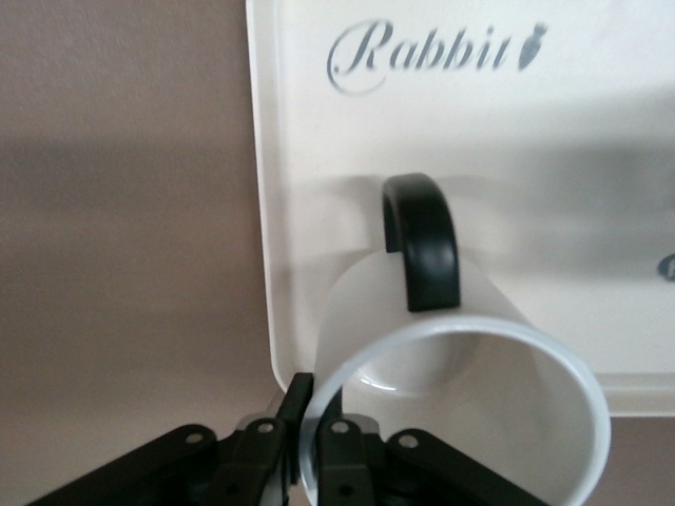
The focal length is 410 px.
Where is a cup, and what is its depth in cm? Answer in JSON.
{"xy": [465, 373], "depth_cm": 20.2}
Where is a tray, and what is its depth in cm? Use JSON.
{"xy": [533, 105], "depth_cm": 17.0}
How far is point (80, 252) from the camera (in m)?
0.196
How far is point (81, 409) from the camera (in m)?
0.229
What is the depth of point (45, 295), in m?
0.204
